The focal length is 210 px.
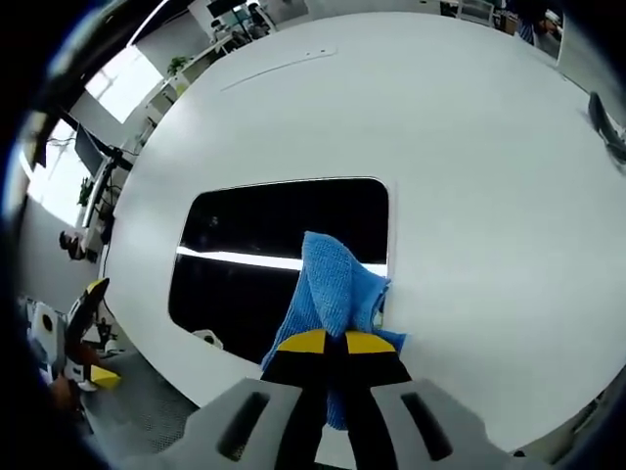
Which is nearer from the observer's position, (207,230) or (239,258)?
(239,258)

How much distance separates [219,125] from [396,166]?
0.304 metres

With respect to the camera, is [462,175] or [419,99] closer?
[462,175]

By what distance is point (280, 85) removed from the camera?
27.6 cm

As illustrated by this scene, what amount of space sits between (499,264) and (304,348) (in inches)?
5.80

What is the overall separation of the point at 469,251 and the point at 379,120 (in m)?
0.155

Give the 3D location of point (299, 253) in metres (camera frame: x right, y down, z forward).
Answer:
(-0.020, 0.011, 0.156)

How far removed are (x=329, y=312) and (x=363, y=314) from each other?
0.020 meters

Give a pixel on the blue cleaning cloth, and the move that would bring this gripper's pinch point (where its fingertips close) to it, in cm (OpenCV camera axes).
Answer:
[335, 283], offset (-0.6, -3.0, -1.4)

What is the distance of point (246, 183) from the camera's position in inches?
8.08

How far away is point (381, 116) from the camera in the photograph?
0.619 ft

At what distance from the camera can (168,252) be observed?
216 mm

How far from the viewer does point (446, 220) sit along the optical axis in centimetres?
13.7

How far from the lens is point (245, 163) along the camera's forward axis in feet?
0.718

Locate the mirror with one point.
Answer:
(285, 245)

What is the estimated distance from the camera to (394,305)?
12.9 cm

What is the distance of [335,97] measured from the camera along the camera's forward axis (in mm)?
220

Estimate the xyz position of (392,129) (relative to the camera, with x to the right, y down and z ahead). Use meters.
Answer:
(0.067, -0.109, 0.178)
